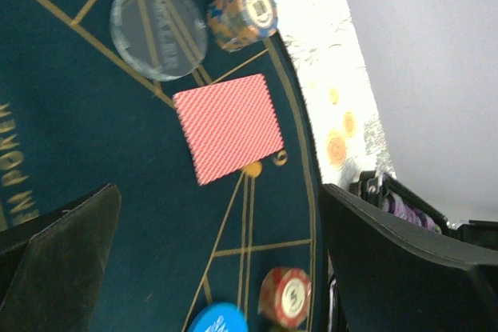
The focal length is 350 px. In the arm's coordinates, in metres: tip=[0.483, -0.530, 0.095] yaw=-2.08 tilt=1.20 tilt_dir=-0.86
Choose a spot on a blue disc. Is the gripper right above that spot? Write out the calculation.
Blue disc: at (220, 318)
Where the gripper would land: (141, 192)
Error right in the image ≈ 0.059 m
Error up in the image ≈ -0.078 m
Image right, in the arm's axes = (cos(yaw), sin(yaw)) = (cos(-2.08), sin(-2.08)) = (-0.487, -0.873)
Image up, in the arm's axes = (-sin(yaw), cos(yaw)) = (0.873, -0.487)
Move = error right × image right + error up × image up = 0.059 × (-0.487, -0.873) + (-0.078) × (0.873, -0.487) = (-0.097, -0.014) m
Goal = tip + move = (0.483, -0.530) + (-0.097, -0.014) = (0.386, -0.544) m
Length of the move = √((-0.097)² + (-0.014)²) = 0.098 m
Lined up (within 0.02 m)? 0.098 ≥ 0.02, so no
